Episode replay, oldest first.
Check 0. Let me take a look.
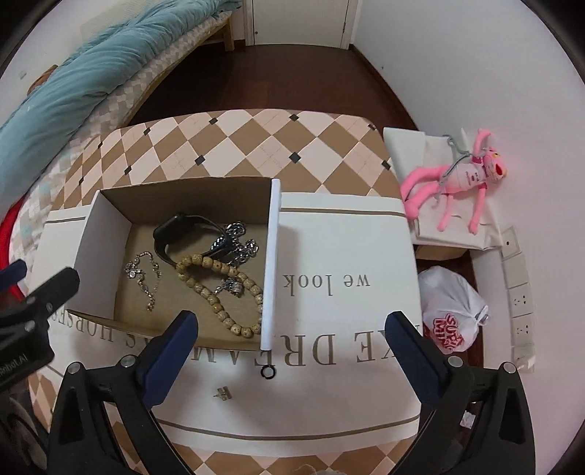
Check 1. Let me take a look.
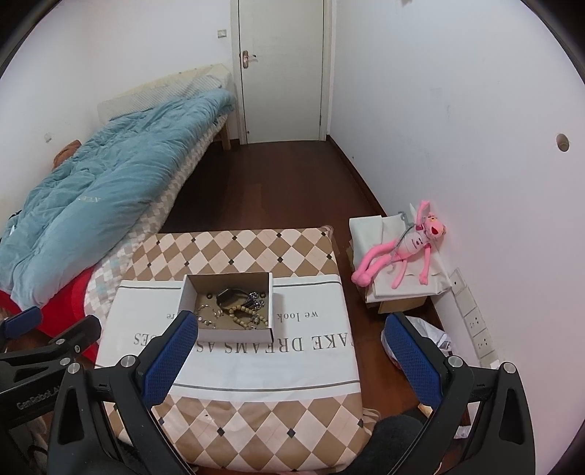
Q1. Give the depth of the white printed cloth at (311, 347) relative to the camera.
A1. 39.7 centimetres

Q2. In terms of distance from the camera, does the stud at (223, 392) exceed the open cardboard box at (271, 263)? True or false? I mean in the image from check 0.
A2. true

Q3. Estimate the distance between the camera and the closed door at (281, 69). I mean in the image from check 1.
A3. 165.3 centimetres

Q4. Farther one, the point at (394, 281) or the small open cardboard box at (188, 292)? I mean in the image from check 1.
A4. the point at (394, 281)

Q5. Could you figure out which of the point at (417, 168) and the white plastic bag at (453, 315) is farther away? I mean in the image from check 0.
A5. the point at (417, 168)

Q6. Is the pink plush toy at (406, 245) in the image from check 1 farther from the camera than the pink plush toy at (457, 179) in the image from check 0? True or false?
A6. true

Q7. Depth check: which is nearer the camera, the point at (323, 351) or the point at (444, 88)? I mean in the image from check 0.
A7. the point at (323, 351)

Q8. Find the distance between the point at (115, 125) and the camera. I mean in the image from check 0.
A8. 36.2 centimetres

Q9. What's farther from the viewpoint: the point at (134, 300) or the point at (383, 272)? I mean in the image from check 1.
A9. the point at (383, 272)

